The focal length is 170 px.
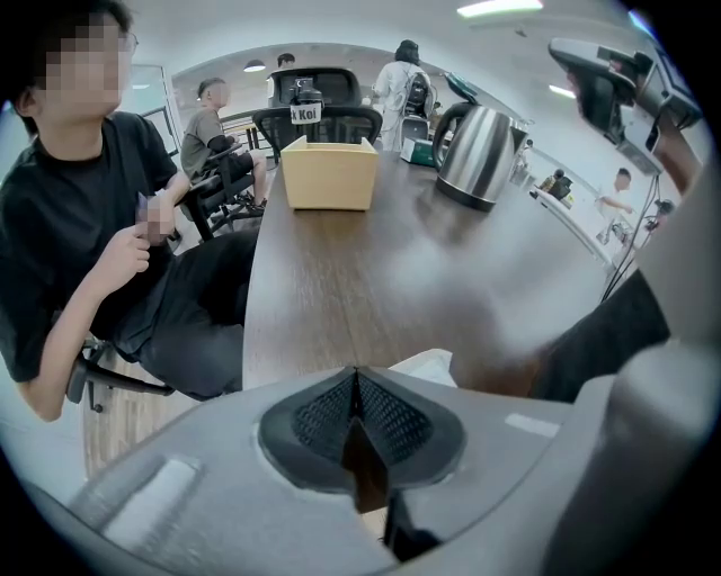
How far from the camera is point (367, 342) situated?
13.1 centimetres

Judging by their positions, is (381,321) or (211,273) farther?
(211,273)

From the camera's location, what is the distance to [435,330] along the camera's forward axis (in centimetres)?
14.1

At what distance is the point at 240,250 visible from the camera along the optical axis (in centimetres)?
46.9

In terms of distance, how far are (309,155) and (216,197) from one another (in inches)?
51.89

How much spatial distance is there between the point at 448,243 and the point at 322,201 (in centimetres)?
18.9

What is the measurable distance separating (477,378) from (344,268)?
0.527 ft

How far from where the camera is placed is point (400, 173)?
390 mm

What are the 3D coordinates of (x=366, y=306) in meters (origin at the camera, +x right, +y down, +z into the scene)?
(0.007, 0.018, 0.150)

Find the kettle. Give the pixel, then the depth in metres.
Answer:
[474,152], 0.242 metres

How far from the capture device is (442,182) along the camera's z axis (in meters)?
0.33

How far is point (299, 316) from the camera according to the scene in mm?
138

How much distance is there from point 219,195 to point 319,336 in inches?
57.02

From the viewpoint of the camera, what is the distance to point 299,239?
19.6cm

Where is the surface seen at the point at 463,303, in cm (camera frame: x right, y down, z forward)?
(10.9, 1.8, 16.0)

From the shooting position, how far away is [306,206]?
23.1 cm

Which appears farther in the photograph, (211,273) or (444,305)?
(211,273)

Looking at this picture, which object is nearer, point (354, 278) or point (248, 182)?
point (354, 278)

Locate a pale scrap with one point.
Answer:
(434,362)
